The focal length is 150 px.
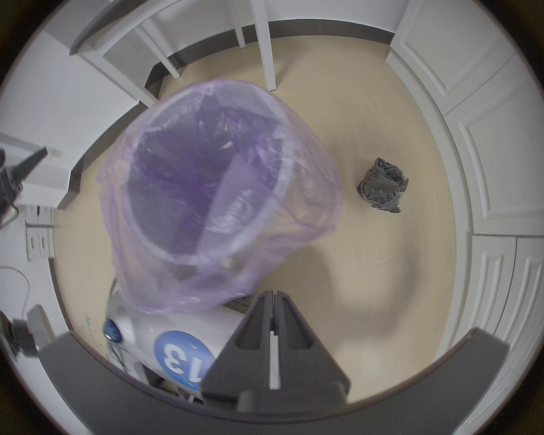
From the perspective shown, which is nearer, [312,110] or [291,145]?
[291,145]

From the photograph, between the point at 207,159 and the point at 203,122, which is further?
the point at 207,159

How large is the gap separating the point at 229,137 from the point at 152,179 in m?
0.133

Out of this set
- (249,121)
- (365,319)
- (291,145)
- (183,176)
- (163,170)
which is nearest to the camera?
(291,145)

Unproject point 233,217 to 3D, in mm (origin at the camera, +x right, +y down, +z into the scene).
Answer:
(-35, -1, 132)

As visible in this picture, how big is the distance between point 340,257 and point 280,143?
32.6 centimetres

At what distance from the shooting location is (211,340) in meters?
0.124

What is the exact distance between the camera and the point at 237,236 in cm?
12.9

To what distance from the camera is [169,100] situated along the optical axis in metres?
0.145

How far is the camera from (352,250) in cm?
34.6

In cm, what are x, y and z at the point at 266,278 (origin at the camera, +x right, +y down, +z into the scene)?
(-1.2, 15.9, 36.5)

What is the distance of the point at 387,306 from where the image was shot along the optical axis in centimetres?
32.7

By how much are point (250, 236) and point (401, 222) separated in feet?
1.445

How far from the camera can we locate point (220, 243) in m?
0.131

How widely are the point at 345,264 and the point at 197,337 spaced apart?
0.353 metres

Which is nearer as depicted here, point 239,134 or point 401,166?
point 239,134

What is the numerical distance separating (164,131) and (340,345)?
25.87 inches

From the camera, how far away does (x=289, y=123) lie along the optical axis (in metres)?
0.129

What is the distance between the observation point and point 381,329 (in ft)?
1.065

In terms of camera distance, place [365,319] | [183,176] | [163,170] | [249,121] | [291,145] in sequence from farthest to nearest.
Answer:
[365,319], [183,176], [163,170], [249,121], [291,145]

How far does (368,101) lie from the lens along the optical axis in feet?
1.159

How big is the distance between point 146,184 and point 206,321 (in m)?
0.193

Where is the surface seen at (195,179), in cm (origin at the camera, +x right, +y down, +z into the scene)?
(-14.0, -7.1, 24.9)
